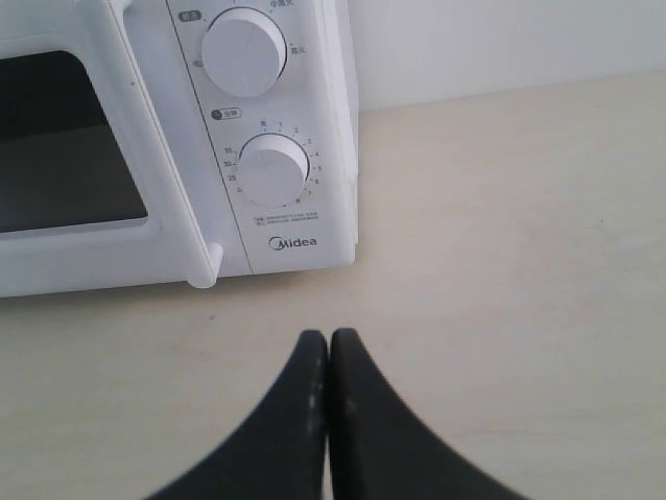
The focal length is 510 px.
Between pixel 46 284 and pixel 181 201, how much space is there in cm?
16.2

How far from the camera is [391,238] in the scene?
439 mm

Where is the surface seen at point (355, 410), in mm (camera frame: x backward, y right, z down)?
(-84, 4, 26)

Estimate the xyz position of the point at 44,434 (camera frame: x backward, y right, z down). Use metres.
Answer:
(-0.335, -0.184, 0.117)

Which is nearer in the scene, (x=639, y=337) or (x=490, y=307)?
(x=639, y=337)

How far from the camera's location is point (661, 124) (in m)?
0.518

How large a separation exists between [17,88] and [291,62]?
0.565 feet

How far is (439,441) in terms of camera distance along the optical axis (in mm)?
75

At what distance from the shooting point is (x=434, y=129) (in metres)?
0.590

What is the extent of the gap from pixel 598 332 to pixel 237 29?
28.2cm

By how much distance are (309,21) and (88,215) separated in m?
0.215

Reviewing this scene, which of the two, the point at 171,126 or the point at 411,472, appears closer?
the point at 411,472

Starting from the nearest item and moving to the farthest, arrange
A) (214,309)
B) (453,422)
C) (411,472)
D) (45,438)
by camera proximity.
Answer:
1. (411,472)
2. (453,422)
3. (45,438)
4. (214,309)

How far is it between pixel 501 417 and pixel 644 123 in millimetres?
389

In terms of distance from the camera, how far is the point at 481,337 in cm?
34.1

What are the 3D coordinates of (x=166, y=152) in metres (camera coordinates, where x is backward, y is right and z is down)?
(-0.304, -0.099, -0.058)

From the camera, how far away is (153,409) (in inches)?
13.26

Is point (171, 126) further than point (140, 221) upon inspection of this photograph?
No

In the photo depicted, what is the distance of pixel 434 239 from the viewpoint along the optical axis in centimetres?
42.9

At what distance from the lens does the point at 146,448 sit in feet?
1.035

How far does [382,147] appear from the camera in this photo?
0.575 meters

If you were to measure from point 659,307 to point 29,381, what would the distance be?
0.432 metres

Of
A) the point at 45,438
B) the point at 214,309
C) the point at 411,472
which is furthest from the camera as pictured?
the point at 214,309
